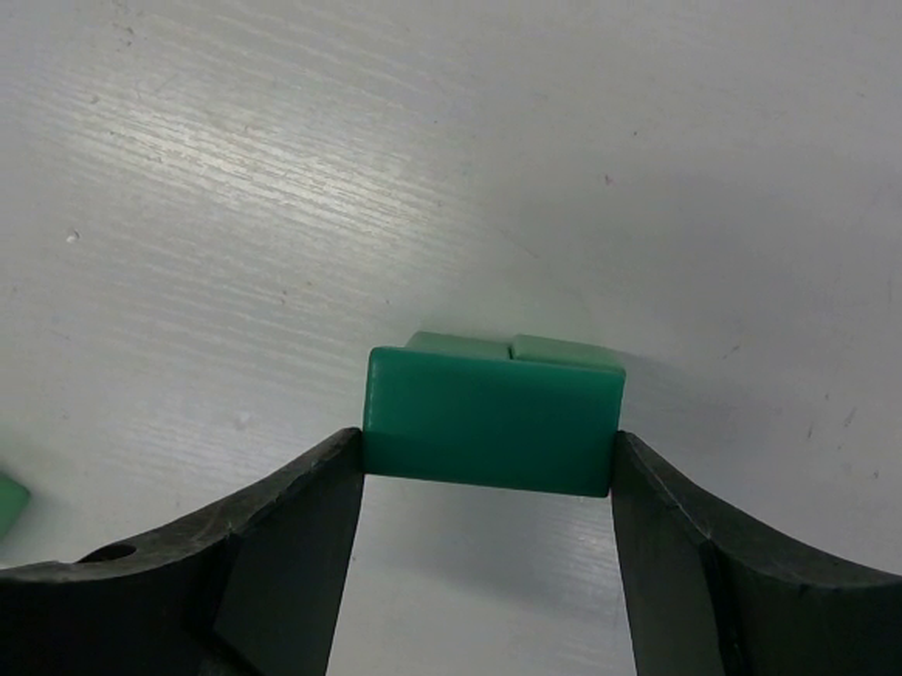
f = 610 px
<question>If the camera were centred on the notched green block at (x=16, y=496) and should pan to centre the long green block at (x=456, y=414), which pan direction would be an error, right or left?</question>
<answer>Left</answer>
<question>To shift a zoomed-in viewing window from the notched green block at (x=16, y=496) over to the long green block at (x=456, y=414), would the window move right or left?</question>
<answer>Right</answer>
